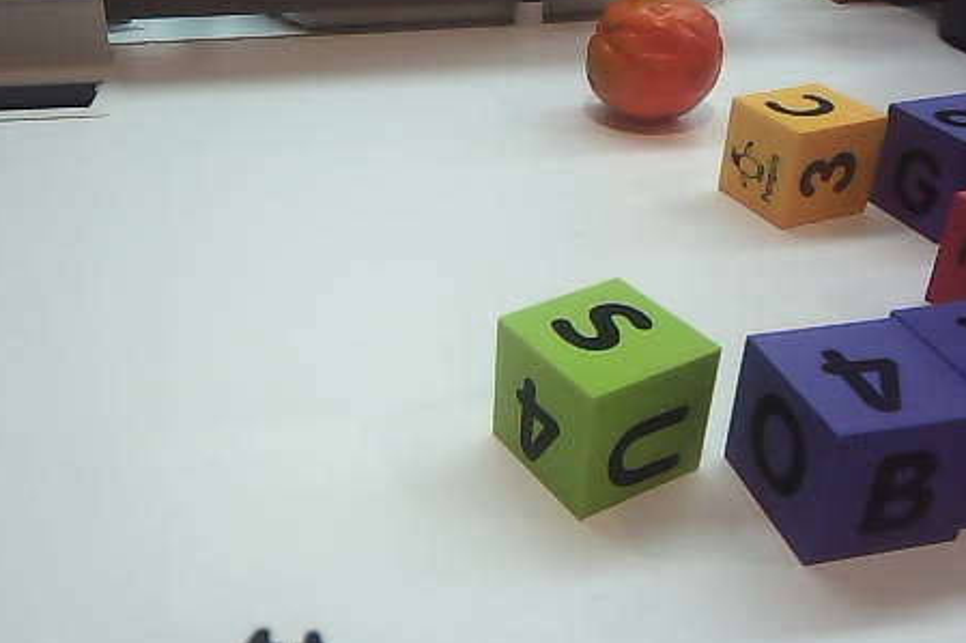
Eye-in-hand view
How far is the green block near (605,394) located from the yellow block near (799,155)? Roughly is fine.
=> 23 centimetres
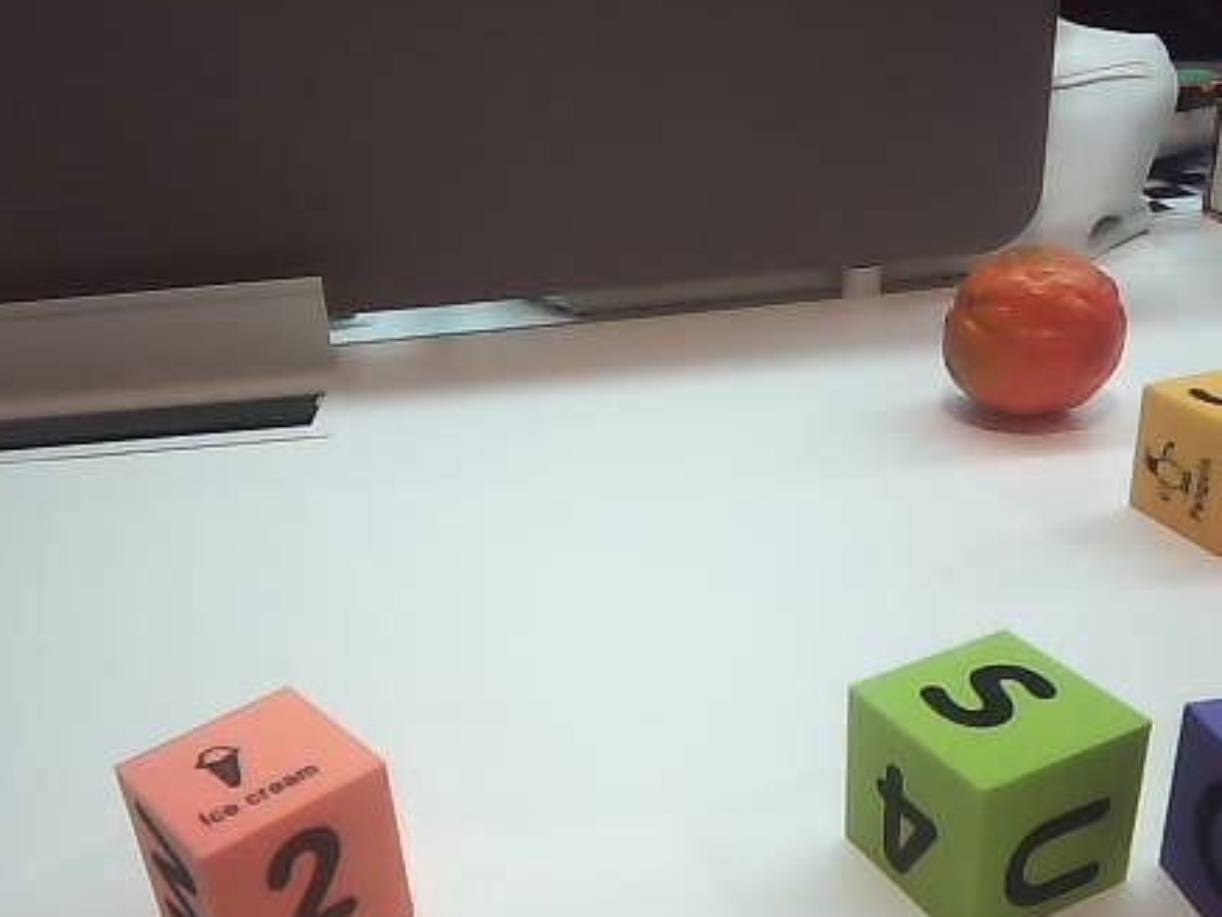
How far is the orange ball near (1033,334) located from the green block near (991,786)? Roughly is fine.
=> 32 centimetres
